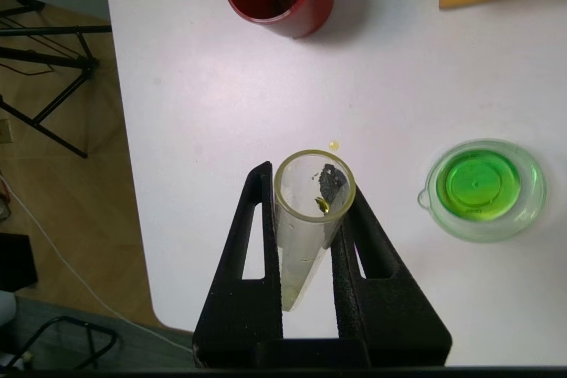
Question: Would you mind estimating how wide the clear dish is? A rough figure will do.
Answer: 0.10 m

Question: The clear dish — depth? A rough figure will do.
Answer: 0.32 m

